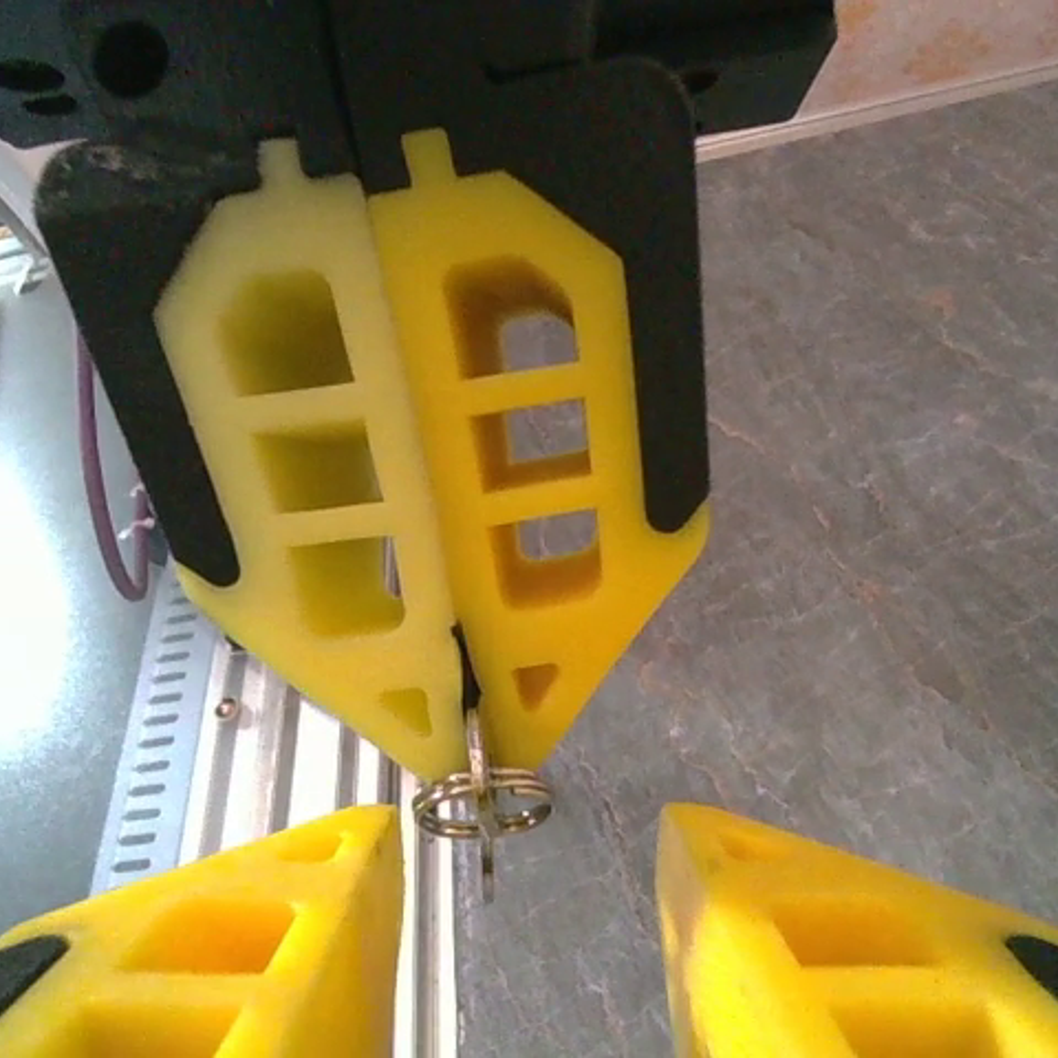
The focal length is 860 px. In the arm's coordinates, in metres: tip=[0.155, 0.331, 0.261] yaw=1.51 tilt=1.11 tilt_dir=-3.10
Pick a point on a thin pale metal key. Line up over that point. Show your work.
Thin pale metal key: pixel (479, 807)
Going straight down, the gripper lands at: (532, 846)
Offset right in the image ≈ -0.004 m
Offset up in the image ≈ 0.002 m
Image right, in the arm's axes = (cos(yaw), sin(yaw)) = (cos(1.51), sin(1.51)) = (0.061, 0.998)
Image up, in the arm's axes = (-sin(yaw), cos(yaw)) = (-0.998, 0.061)
Move = offset right × image right + offset up × image up = -0.004 × (0.061, 0.998) + 0.002 × (-0.998, 0.061) = (-0.002, -0.004) m
New position = tip + move = (0.155, 0.331) + (-0.002, -0.004) = (0.153, 0.327) m
Length of the move = √((-0.002)² + (-0.004)²) = 0.004 m
Lined up to begin with (within 0.02 m)? 0.004 < 0.02, so yes
